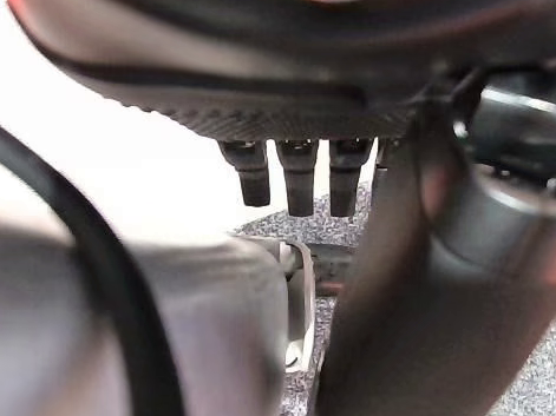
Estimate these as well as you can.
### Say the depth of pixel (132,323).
7.0 cm.

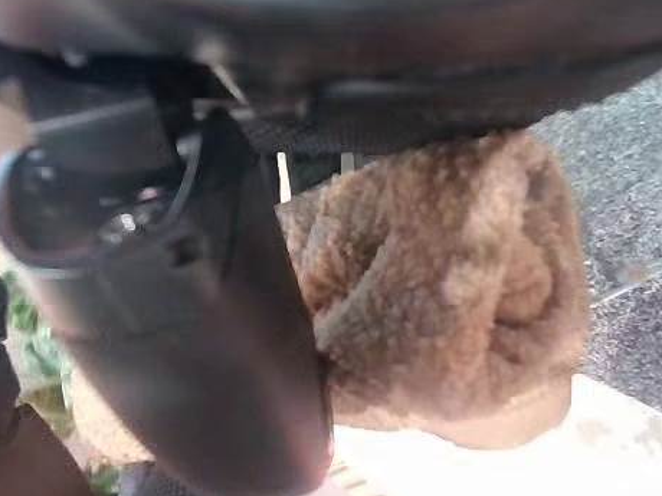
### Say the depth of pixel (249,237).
6.6 cm.

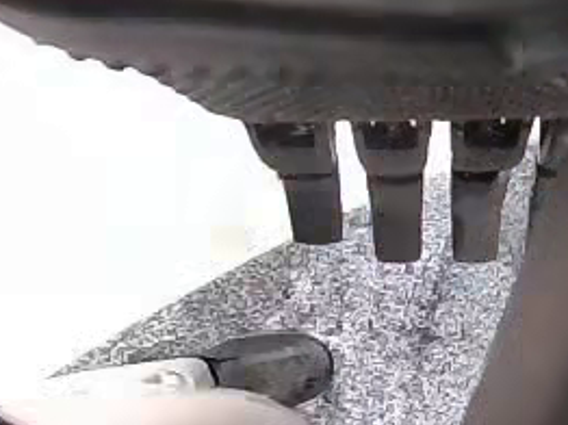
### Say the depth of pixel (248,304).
60.7 cm.

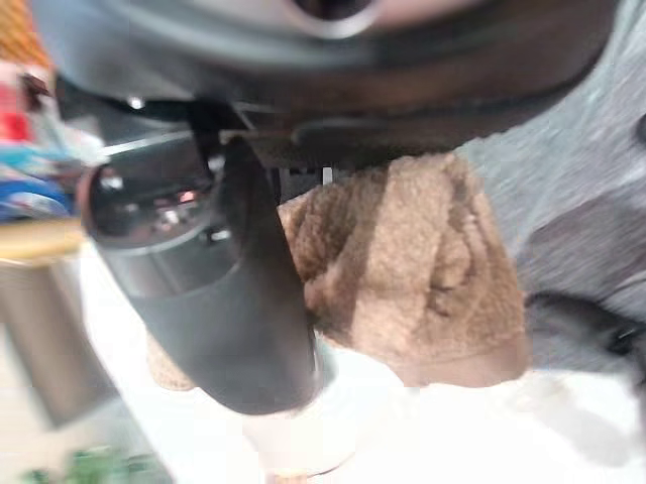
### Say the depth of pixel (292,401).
9.2 cm.

